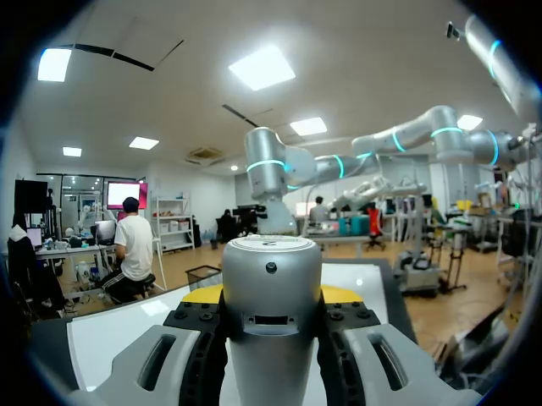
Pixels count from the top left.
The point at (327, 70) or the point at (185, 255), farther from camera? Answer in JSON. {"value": "point at (185, 255)"}
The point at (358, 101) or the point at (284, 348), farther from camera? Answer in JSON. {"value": "point at (358, 101)"}
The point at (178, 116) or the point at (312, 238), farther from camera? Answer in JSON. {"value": "point at (178, 116)"}
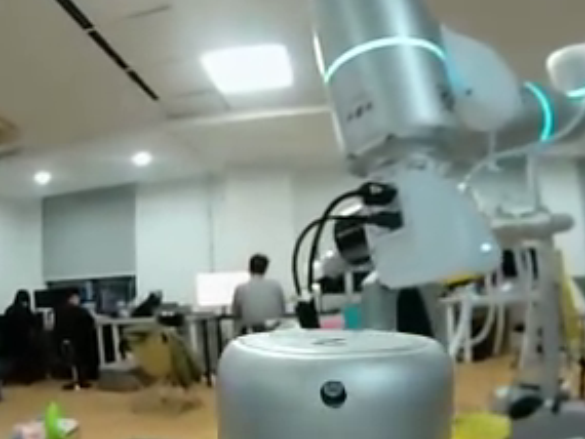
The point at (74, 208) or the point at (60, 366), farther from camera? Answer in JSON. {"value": "point at (74, 208)"}
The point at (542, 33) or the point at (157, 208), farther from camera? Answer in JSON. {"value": "point at (157, 208)"}
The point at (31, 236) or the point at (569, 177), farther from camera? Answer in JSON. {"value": "point at (31, 236)"}
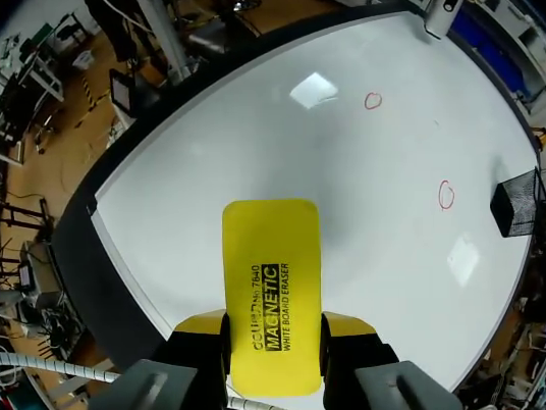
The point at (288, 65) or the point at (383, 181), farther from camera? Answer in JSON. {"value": "point at (288, 65)"}
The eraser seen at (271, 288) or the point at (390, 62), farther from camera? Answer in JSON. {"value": "point at (390, 62)"}
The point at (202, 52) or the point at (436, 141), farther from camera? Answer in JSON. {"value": "point at (202, 52)"}
